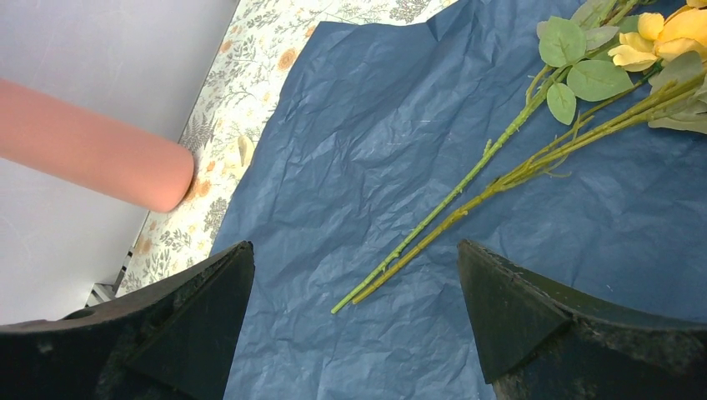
> the fingertips are the origin. camera axes are x right, y down, z forward. where is the small cream scrap, in metres?
(-0.168, -0.098, 0.387)
